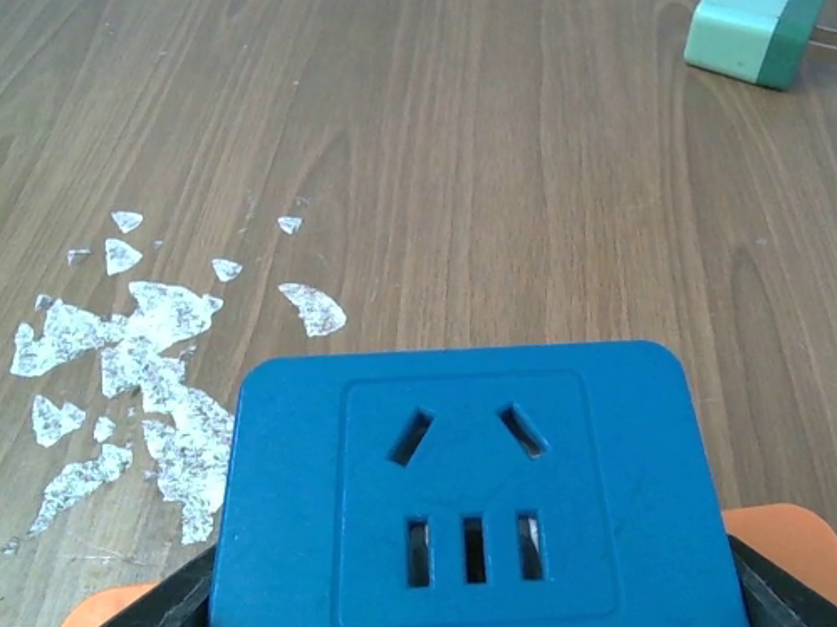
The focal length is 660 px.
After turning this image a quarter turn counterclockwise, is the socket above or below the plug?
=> Below
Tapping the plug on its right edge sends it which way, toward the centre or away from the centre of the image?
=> Toward the centre
